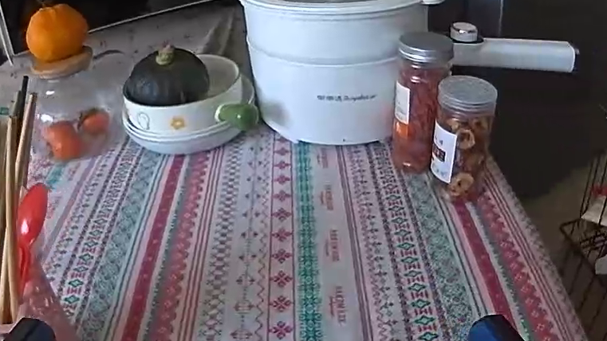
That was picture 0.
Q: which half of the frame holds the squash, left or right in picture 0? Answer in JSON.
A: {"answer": "left"}
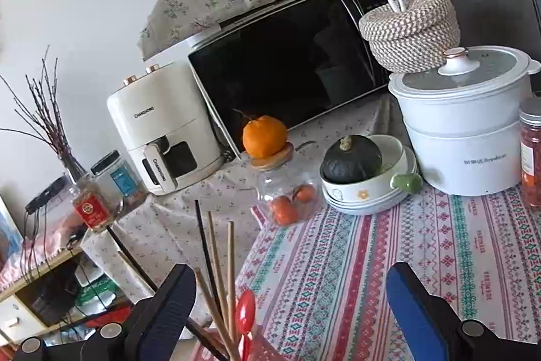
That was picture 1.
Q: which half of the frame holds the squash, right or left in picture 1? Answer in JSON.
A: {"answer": "right"}
